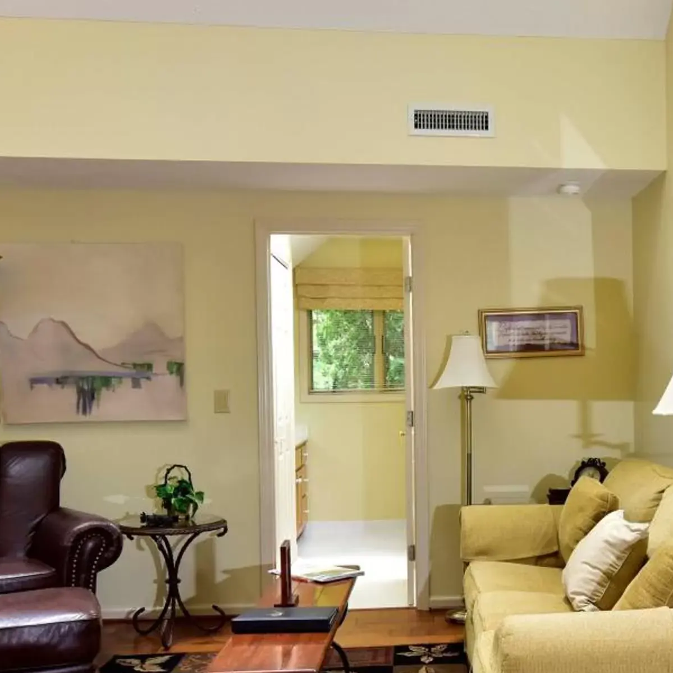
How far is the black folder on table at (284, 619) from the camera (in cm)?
287.9
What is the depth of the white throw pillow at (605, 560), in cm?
283.4
